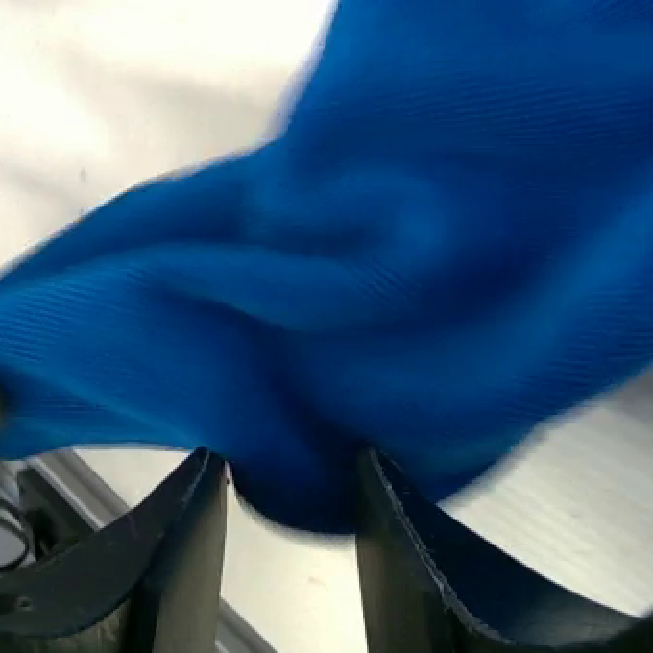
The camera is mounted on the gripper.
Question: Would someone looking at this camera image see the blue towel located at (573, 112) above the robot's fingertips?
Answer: yes

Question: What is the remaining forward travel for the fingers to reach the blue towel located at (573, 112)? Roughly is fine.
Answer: 0.04 metres

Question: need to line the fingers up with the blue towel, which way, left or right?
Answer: right

